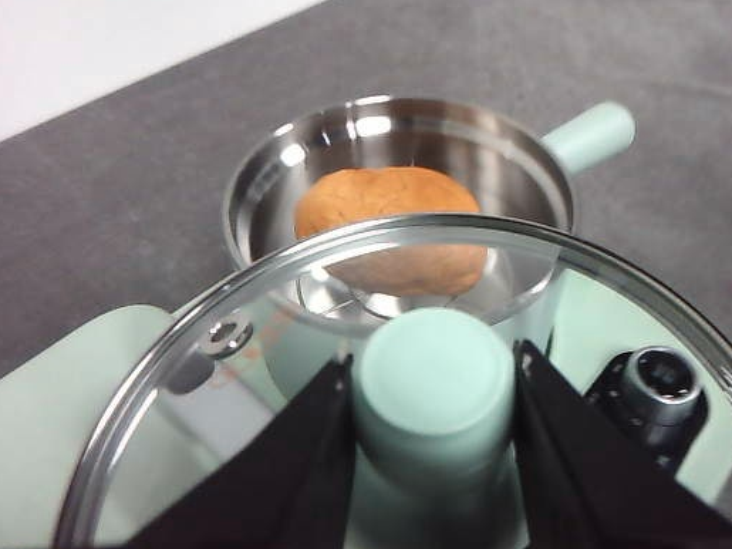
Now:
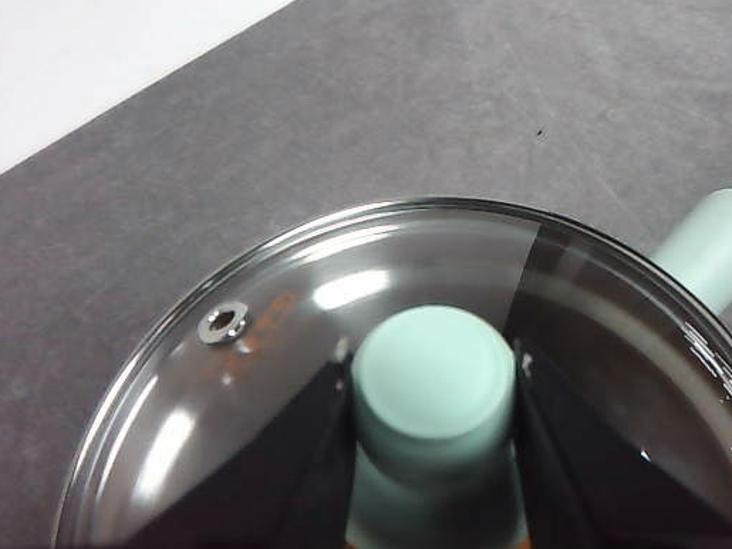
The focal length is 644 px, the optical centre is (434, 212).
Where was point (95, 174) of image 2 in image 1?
[190, 93]
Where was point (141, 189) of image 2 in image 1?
[222, 106]
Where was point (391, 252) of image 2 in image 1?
[392, 106]
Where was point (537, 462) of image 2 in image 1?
on the gripper
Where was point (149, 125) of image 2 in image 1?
[230, 66]
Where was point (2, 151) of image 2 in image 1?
[123, 70]
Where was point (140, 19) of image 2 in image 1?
out of view
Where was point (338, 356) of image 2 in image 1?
moved
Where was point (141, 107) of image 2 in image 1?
[224, 53]
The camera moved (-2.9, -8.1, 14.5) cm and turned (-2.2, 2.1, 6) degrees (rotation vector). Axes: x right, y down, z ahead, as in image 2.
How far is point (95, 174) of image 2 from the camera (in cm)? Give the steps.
Match in image 1: (190, 93)
Lens distortion: small
With the camera's turn undone = (190, 93) rotated by (2.2, -2.1, -6) degrees = (148, 93)
Disparity in y = 93 - 174 = -81 px
Pixels from centre = 93 - 212 = -119 px
Depth = (focal length * move down - pixels from centre * move ahead) / disparity = (644 * (-8.1) - (-119) * 14.5) / (-81) = (-5216.4 - (-1725.5)) / (-81) = -3490.9 / (-81) = 43.1 cm
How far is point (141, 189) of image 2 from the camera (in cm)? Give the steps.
Match in image 1: (222, 106)
Lens distortion: small
With the camera's turn undone = (222, 106) rotated by (2.2, -2.1, -6) degrees = (183, 103)
Disparity in y = 103 - 189 = -86 px
Pixels from centre = 103 - 212 = -109 px
Depth = (focal length * move down - pixels from centre * move ahead) / disparity = (644 * (-8.1) - (-109) * 14.5) / (-86) = (-5216.4 - (-1580.5)) / (-86) = -3635.9 / (-86) = 42.3 cm
